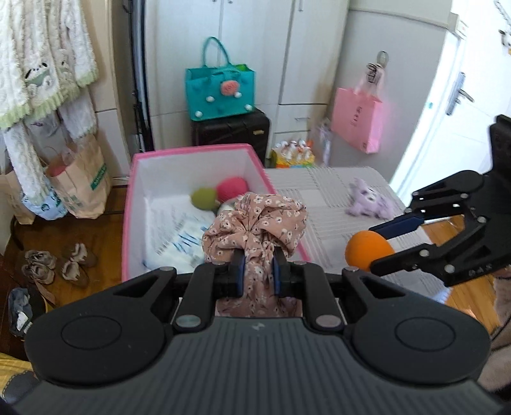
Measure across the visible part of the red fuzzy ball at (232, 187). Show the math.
Real size ≈ 5.8 cm
Edge pixels: (217, 193), (246, 182)
Size in pixels = √((246 - 217)² + (193 - 182)²) = 31 px
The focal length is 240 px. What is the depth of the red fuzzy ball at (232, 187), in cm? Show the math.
Depth = focal length · real size / size in pixels = 240 · 5.8 / 31 = 44.9 cm
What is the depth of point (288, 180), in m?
0.529
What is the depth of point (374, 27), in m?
0.852
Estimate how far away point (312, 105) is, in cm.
132.4
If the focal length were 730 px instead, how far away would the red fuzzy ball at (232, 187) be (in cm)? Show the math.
Depth = focal length · real size / size in pixels = 730 · 5.8 / 31 = 136.6 cm
